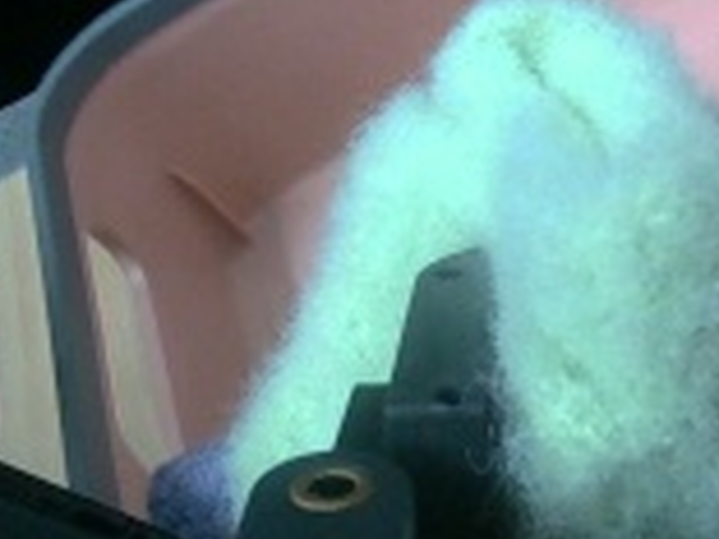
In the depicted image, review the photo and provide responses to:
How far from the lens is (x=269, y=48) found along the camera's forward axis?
0.317m

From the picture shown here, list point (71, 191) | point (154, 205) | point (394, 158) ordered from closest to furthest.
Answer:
point (394, 158)
point (71, 191)
point (154, 205)

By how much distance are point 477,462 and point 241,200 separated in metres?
0.281

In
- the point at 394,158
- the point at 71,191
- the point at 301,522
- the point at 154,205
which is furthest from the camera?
the point at 154,205

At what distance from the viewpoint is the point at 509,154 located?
87 mm

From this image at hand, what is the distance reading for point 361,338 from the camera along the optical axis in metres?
0.101

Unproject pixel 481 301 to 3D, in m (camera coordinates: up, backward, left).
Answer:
(-0.003, -0.088, -0.011)

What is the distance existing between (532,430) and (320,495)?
1.7 cm

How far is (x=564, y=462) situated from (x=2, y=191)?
396 millimetres

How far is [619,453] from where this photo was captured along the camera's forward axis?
0.075 meters

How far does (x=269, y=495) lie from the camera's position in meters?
0.070

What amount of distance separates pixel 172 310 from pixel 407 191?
0.211 m

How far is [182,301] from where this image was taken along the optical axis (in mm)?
308

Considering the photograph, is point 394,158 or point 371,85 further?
point 371,85

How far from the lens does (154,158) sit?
12.74 inches

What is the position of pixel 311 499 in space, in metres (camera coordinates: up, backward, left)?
(-0.016, -0.070, 0.003)

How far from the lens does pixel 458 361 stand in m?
0.080

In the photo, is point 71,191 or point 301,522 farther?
point 71,191

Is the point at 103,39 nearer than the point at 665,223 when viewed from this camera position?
No

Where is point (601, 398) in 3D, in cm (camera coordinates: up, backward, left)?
(-1.0, -7.6, -1.9)

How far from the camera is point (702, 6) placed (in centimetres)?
31.2

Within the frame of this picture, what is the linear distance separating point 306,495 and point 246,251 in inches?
11.03
